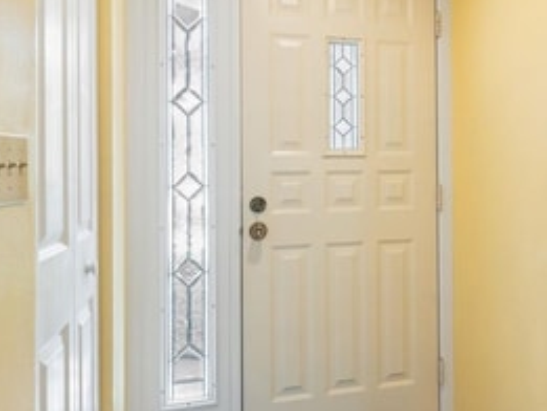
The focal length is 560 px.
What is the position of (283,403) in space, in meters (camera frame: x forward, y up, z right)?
(2.48, -0.83, 0.08)

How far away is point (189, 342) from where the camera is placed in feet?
8.06

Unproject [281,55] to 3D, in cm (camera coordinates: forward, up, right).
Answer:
(239, 65, 5)

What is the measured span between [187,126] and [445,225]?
1.21 m

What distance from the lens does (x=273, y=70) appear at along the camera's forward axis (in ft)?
7.85

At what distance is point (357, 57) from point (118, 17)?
958 mm

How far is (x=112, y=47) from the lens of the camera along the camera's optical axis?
2.02m

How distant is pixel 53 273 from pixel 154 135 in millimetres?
1020

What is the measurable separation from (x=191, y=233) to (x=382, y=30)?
120 cm

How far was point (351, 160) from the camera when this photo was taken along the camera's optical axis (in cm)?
245

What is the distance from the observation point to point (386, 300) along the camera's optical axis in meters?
2.50

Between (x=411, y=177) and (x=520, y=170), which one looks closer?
(x=520, y=170)

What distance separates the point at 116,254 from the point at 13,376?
1.05m

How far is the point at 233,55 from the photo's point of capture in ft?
7.76

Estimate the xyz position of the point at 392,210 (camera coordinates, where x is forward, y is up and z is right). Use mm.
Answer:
(2478, -22, 556)

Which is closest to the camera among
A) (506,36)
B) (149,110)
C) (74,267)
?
(74,267)

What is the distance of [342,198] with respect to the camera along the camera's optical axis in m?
2.46

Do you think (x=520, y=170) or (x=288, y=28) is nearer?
(x=520, y=170)

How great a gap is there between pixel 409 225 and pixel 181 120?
1.08 m

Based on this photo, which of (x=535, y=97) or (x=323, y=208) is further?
(x=323, y=208)

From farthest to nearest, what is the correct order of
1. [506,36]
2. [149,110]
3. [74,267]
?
[149,110]
[506,36]
[74,267]

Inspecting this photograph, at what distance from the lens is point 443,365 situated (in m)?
2.51

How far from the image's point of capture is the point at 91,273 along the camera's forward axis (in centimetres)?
184
